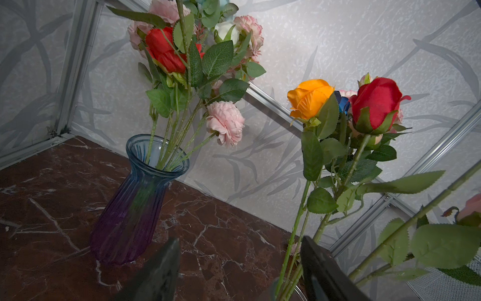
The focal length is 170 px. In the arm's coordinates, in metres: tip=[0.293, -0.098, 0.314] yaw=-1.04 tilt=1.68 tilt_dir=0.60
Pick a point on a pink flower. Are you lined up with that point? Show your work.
Pink flower: at (226, 119)
Spot straight below the gripper: below the picture
Offset right in the picture ≈ -0.032 m
Offset up in the picture ≈ 0.203 m
Picture right, in the arm's axes = (cos(yaw), sin(yaw)) = (cos(-1.04), sin(-1.04)) = (0.506, -0.862)
Picture up, in the arm's axes = (-sin(yaw), cos(yaw)) = (0.862, 0.506)
Move = offset right × picture right + offset up × picture up = -0.032 × (0.506, -0.862) + 0.203 × (0.862, 0.506) = (0.159, 0.130) m
New position = tip + move = (0.293, -0.098) + (0.159, 0.130) = (0.452, 0.032) m
Length of the move = √(0.159² + 0.130²) = 0.205 m
Lined up (within 0.02 m)? 0.205 ≥ 0.02, so no
